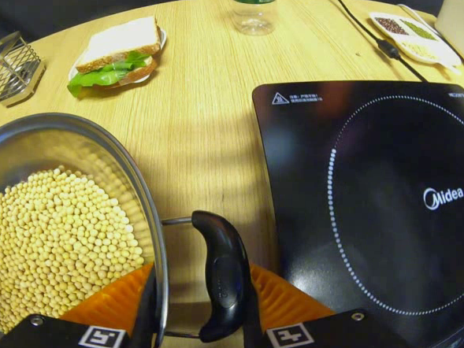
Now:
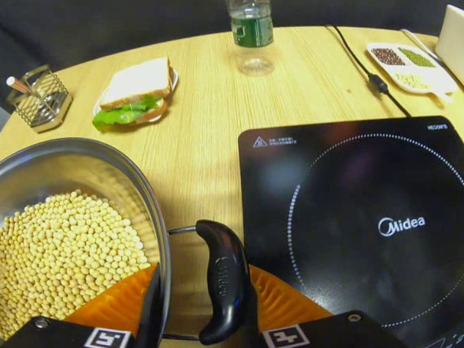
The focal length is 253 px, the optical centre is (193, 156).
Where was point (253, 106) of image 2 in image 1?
[256, 65]
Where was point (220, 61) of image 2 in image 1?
[214, 21]
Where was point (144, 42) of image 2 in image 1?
[127, 7]
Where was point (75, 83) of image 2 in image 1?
[48, 52]
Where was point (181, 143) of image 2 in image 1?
[175, 105]
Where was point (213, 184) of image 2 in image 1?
[218, 151]
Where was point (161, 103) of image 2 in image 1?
[150, 61]
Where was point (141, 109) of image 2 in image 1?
[126, 69]
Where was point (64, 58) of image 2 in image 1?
[37, 29]
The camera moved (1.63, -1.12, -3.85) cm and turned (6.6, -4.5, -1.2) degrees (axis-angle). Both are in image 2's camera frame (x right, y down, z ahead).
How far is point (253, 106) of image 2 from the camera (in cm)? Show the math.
Same point in image 1: (256, 65)
Lens distortion: too large to triangulate
Estimated depth ≈ 29.7 cm
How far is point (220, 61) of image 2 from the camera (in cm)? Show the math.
Same point in image 1: (214, 21)
Lens distortion: too large to triangulate
Estimated depth ≈ 38.6 cm
